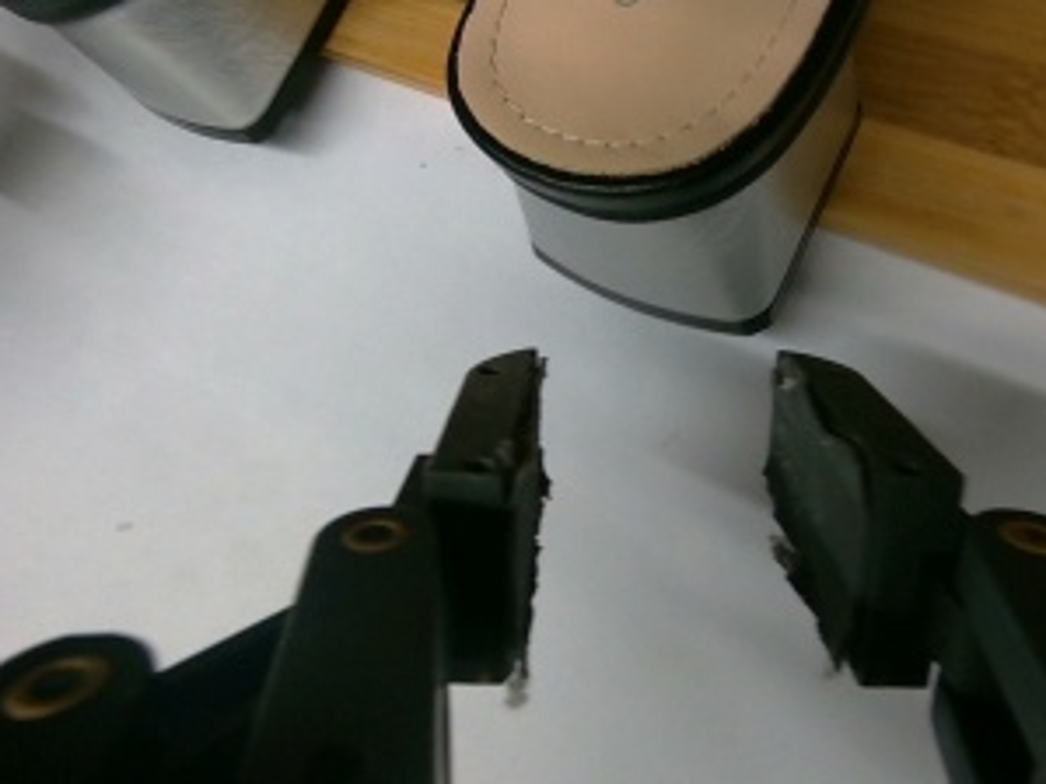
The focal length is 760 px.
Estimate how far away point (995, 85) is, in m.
0.141
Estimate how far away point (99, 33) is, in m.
0.146
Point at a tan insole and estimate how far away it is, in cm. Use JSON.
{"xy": [634, 40], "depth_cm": 10.6}
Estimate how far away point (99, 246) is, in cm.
20.5
